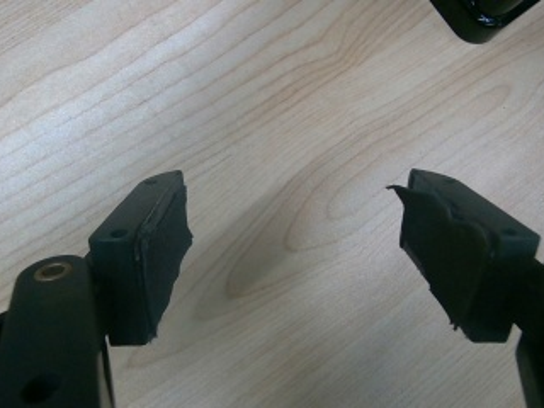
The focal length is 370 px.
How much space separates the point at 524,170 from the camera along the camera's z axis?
0.17 metres

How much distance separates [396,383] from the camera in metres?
0.15

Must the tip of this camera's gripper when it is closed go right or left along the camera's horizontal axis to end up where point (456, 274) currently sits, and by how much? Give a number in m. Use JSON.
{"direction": "right", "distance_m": 0.037}

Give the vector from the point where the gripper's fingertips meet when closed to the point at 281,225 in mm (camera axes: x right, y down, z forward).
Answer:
(0, 13, 46)

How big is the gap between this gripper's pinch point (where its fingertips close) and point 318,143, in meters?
0.06

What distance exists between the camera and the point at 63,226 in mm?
145

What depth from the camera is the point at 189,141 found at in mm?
153

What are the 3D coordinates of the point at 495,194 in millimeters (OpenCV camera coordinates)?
(100, -4, 165)

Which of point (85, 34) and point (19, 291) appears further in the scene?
point (85, 34)

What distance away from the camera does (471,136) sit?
166 mm

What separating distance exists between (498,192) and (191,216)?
0.14 m

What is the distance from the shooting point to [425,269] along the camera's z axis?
0.310ft

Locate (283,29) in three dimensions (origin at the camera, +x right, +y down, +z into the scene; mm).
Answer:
(5, -76, 161)

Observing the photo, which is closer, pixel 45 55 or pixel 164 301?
pixel 164 301

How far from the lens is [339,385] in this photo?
0.494ft

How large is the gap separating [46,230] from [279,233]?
92 millimetres

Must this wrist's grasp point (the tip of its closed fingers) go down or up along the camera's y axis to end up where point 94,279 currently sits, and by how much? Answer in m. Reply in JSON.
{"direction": "down", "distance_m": 0.020}

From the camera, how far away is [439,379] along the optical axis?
0.508ft

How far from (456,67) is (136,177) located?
0.15 meters

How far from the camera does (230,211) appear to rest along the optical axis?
0.15 meters

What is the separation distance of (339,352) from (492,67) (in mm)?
146

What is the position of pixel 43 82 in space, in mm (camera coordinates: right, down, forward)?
(-93, -49, 148)

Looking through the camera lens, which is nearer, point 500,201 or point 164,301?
point 164,301

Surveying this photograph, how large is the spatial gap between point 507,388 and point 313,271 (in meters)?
0.10

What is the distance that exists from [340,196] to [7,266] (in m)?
0.14
